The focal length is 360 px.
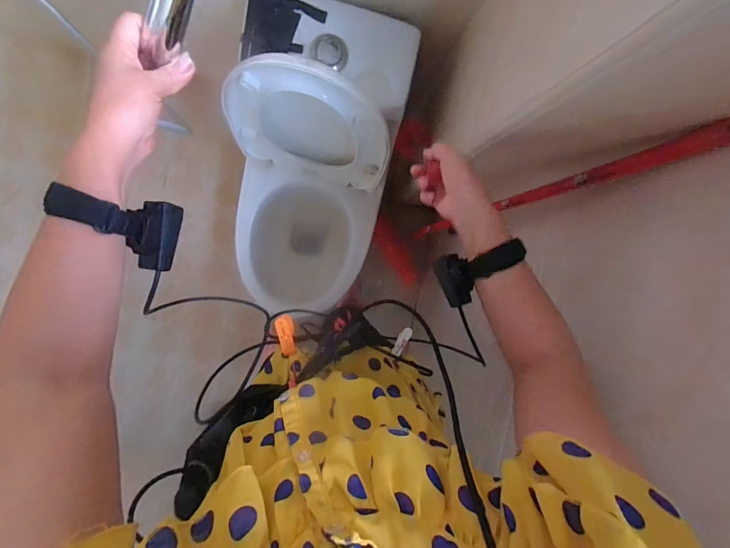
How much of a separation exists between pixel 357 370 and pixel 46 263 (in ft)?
1.174

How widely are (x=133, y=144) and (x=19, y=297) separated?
157 millimetres

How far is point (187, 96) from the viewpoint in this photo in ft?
4.007

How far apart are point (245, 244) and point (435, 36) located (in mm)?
659

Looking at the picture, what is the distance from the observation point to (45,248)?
293 mm

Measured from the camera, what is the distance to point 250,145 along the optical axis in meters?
0.826

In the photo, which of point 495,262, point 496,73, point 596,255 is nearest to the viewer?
point 495,262

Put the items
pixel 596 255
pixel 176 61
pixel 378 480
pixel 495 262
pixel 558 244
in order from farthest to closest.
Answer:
pixel 558 244 > pixel 596 255 > pixel 495 262 > pixel 176 61 > pixel 378 480

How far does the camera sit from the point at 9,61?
1.302m

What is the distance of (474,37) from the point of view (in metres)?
0.661

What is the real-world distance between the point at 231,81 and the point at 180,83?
331 mm

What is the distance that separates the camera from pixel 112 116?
12.49 inches

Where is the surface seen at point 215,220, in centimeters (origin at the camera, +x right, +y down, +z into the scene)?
(-53.5, -18.9, 127.4)

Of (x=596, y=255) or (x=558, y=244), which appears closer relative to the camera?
(x=596, y=255)

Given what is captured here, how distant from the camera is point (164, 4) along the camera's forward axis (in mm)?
310

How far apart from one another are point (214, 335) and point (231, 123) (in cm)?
87.5

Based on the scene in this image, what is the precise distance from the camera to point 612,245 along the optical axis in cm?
50.3

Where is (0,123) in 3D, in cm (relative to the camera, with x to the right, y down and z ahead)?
(-135.9, -55.9, 132.8)

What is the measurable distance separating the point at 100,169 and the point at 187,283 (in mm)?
1046

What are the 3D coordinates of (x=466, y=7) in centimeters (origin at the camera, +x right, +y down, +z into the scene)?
(18.2, -47.4, 63.5)

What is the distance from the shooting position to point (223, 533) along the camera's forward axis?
0.231 meters

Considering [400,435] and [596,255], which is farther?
[596,255]

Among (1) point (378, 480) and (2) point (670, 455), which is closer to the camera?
(1) point (378, 480)
